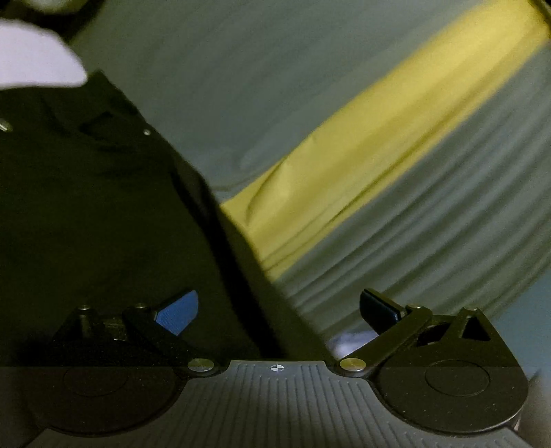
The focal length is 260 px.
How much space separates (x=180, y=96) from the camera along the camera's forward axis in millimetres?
816

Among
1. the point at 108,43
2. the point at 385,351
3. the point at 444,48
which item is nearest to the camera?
the point at 385,351

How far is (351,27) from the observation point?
65.4cm

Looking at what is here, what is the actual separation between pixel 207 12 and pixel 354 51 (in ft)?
1.826

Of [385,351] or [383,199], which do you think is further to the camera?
[383,199]

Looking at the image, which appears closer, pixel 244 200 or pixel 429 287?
pixel 244 200

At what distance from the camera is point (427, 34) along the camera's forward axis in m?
0.611

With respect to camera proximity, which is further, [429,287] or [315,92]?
[429,287]

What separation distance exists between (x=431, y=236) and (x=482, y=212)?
28.8 cm

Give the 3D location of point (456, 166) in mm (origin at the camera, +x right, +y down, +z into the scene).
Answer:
(696, -220, 787)

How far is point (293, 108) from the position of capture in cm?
76.6

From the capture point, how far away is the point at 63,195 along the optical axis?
163 millimetres

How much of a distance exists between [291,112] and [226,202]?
1.189 ft

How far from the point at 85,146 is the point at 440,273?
127.7 cm

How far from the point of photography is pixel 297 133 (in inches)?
30.52

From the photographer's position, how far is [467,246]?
91.7cm

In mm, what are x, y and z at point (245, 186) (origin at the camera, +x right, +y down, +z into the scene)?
(-94, -123, 820)

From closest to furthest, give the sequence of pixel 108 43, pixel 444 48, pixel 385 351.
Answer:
pixel 385 351, pixel 444 48, pixel 108 43

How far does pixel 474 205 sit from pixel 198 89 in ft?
3.883

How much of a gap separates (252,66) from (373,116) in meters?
0.436

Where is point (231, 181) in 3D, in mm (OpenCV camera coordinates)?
(-140, -140, 819)

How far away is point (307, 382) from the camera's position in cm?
5.4

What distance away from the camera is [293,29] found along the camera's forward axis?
68.6 cm
